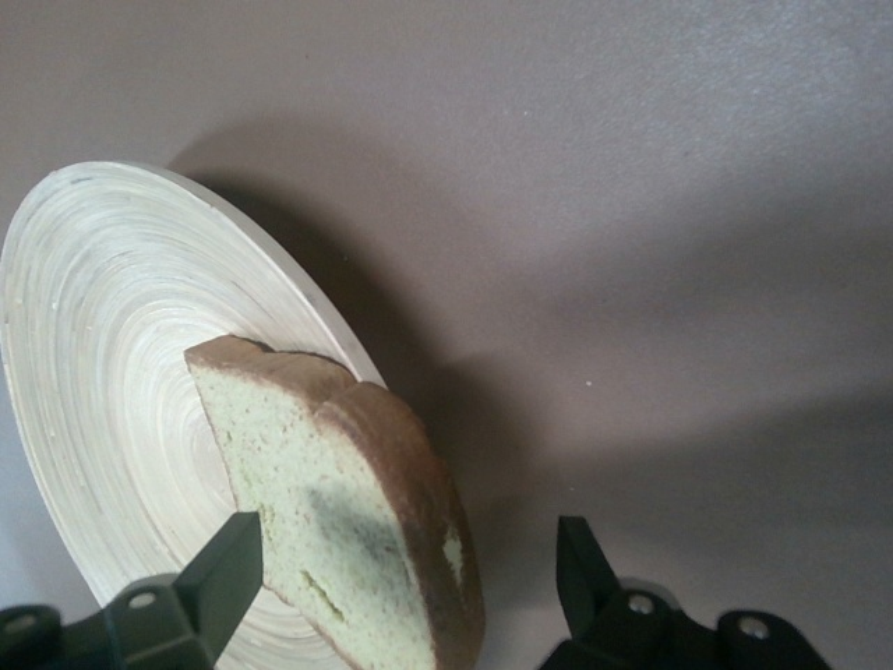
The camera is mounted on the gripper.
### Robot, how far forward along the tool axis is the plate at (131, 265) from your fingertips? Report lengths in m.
0.090 metres

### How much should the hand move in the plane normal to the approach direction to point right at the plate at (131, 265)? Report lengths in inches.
left: 5.2 inches, then up: 3.2 inches

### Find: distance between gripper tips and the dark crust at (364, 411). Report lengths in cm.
4.6 centimetres

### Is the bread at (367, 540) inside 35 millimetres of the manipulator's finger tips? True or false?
true

